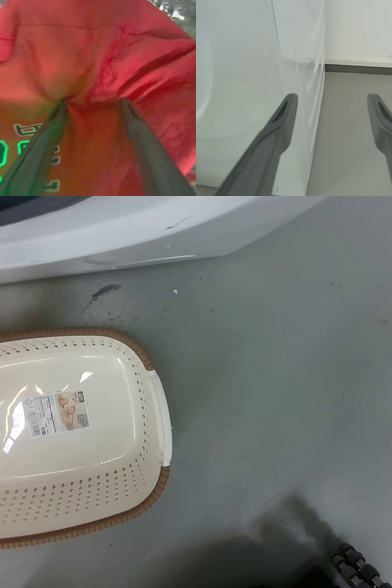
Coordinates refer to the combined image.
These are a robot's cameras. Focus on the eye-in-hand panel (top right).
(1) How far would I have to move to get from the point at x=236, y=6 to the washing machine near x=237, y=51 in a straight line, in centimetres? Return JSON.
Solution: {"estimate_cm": 4.4}
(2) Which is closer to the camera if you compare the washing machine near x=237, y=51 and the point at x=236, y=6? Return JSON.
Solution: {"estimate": "point at x=236, y=6"}
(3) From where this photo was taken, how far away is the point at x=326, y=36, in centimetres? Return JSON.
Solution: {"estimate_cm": 76.8}
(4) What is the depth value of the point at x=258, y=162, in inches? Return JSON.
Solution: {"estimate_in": 2.9}
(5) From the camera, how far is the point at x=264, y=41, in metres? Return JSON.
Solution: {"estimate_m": 0.174}
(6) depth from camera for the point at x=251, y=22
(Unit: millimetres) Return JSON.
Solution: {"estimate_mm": 164}
